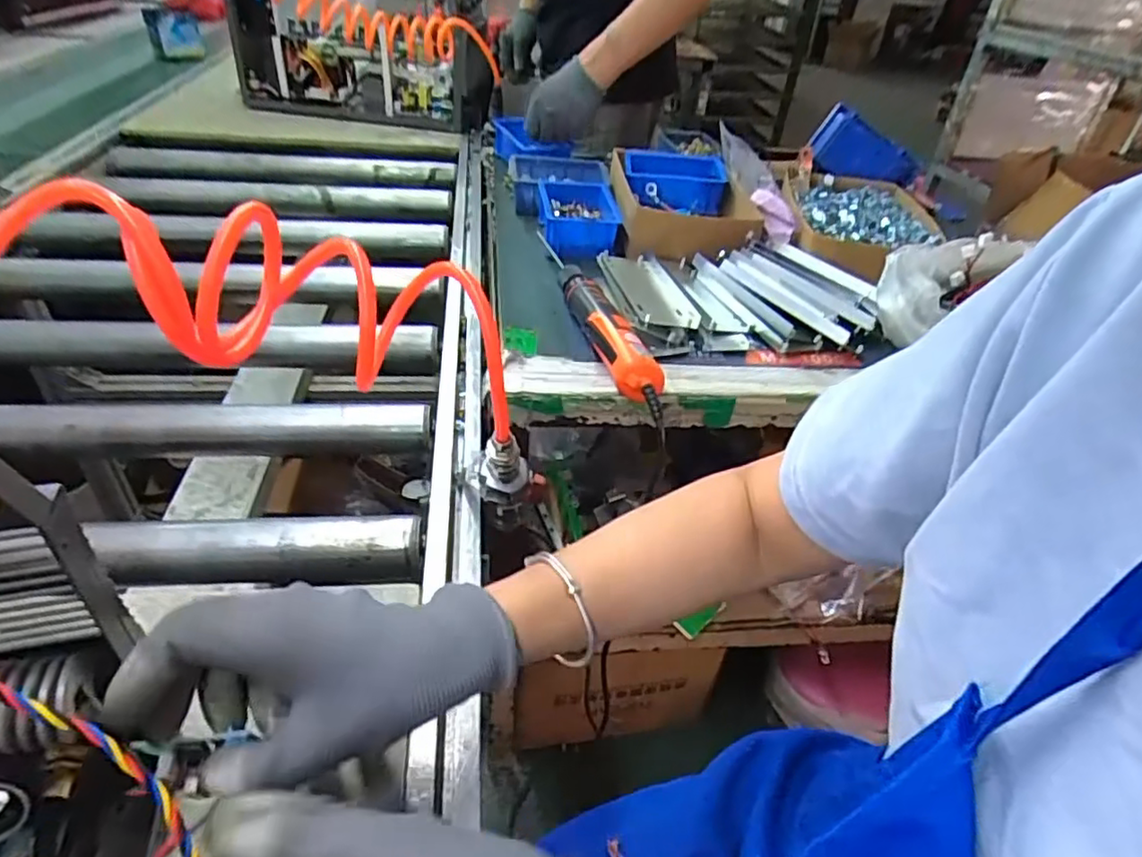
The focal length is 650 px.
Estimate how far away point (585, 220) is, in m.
0.889
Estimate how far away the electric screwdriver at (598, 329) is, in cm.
69.6
